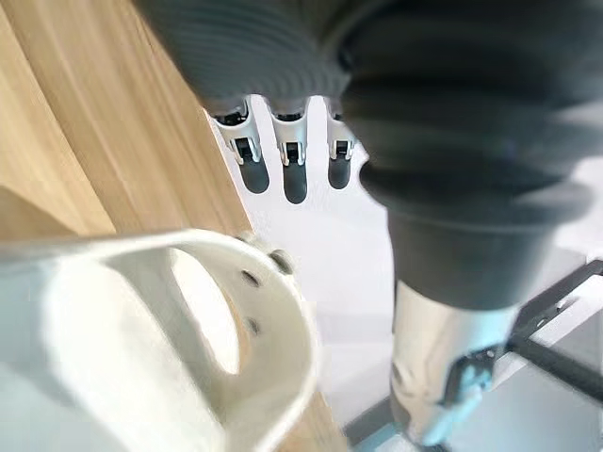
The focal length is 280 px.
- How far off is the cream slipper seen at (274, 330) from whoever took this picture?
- 10.0 centimeters
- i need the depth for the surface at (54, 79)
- 9.4 centimeters
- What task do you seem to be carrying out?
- I seem to be reaching for or handling a cream, slipper-like object, though the exact goal isn't clear.
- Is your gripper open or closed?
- My hand looks open, with the fingers extended and apart from the thumb.
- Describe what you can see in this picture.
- A dark grey and silver robotic hand reaches over a white surface and wood-grain boards, with a blurry cream slipper-like object with holes at the lower left and dark bars at the right.
